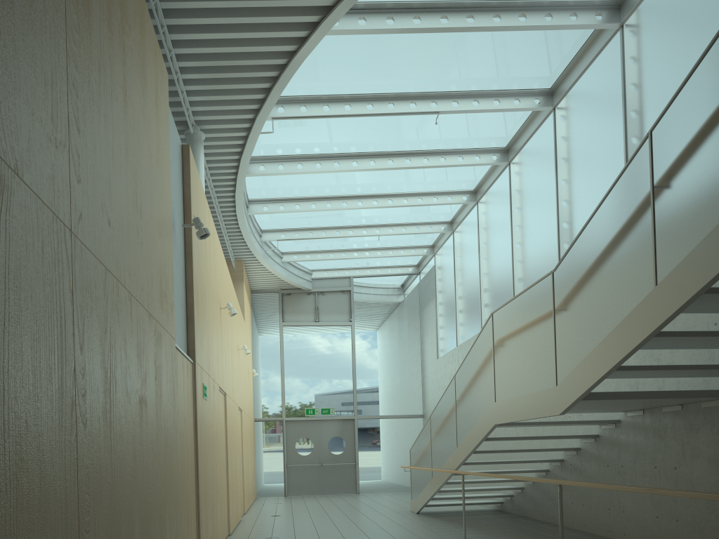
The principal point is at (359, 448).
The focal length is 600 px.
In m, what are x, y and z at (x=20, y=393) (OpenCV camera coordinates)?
(-1.06, -0.17, 1.87)

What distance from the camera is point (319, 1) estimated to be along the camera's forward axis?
5.52 meters

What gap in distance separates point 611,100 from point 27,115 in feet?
23.3

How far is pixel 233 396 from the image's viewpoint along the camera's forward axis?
31.9ft

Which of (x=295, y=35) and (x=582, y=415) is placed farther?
(x=582, y=415)

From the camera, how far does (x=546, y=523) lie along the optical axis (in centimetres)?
889

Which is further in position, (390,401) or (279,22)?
(390,401)

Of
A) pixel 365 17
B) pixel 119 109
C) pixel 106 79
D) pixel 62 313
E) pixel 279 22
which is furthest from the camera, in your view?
pixel 365 17

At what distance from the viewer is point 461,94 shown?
822 cm

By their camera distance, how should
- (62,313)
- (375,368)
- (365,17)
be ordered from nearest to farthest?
(62,313)
(365,17)
(375,368)

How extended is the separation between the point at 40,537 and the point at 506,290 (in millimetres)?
9688

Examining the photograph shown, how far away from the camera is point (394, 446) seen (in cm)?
1675

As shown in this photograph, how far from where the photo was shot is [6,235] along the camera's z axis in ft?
5.93

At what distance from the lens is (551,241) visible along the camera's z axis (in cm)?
865

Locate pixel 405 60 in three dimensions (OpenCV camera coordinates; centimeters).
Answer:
(57, -478, 736)

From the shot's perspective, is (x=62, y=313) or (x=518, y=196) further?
(x=518, y=196)

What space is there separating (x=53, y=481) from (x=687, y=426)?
565 centimetres

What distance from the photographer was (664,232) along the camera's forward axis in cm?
364

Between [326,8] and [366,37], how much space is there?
1.31 metres

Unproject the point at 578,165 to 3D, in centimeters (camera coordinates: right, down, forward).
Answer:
(287, -370, 780)

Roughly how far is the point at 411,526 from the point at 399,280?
9.85 m

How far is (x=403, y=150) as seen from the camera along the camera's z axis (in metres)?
9.77

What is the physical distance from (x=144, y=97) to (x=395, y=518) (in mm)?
7529
